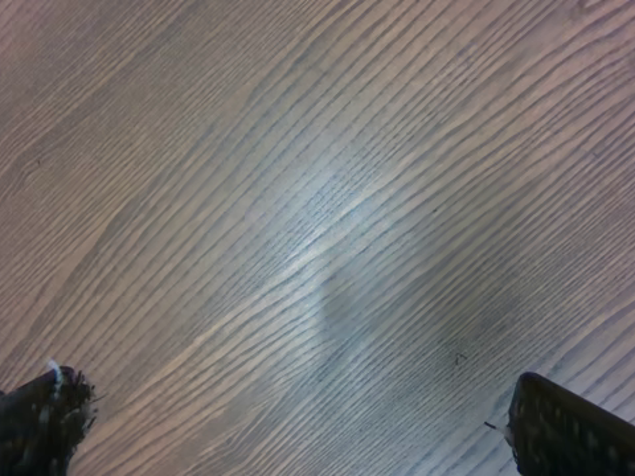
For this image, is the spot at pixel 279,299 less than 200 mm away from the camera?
No
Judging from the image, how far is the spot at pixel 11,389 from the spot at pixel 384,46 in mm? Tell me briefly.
Best guess: 407 mm.
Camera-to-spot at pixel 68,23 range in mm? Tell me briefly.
Looks like 356 mm.
